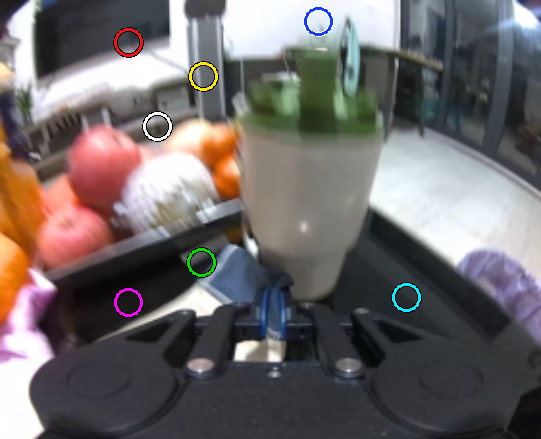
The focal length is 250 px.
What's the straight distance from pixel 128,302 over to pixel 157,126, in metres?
2.13 m
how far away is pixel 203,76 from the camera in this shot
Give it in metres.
1.74 m
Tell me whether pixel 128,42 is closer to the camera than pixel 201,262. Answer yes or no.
No
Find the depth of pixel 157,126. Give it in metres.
1.85 m
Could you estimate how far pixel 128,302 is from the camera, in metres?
0.18 m
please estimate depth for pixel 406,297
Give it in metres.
0.18 m
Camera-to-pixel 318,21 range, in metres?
1.94 m
